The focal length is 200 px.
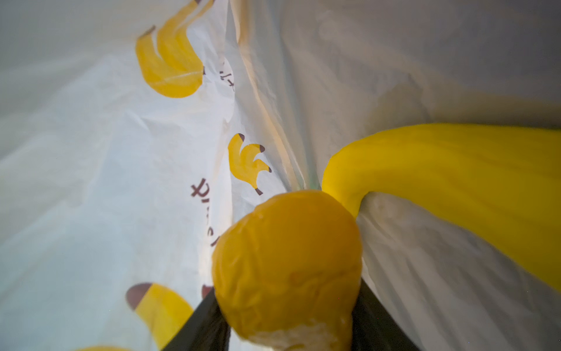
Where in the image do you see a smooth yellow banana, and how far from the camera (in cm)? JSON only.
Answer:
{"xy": [455, 182], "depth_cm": 6.8}

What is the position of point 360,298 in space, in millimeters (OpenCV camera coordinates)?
(32, 48, 80)

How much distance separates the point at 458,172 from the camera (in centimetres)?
6.6

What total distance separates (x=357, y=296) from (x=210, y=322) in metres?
0.059

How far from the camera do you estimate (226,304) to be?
0.068 meters

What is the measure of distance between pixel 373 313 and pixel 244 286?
4.8 cm

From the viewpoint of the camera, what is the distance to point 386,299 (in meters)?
0.148

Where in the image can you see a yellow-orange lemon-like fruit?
(286, 261)

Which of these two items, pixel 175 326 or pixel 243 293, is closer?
pixel 243 293

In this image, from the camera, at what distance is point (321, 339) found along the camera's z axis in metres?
0.067

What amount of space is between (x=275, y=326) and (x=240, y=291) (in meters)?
0.016

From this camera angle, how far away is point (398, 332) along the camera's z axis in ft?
0.206

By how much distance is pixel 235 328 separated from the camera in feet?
0.224

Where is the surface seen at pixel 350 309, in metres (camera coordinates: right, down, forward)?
(0.025, 0.046, 0.071)

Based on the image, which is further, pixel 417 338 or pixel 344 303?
pixel 417 338

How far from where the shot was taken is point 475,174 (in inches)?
2.48

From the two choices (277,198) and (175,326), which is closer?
(277,198)

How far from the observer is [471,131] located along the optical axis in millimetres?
67
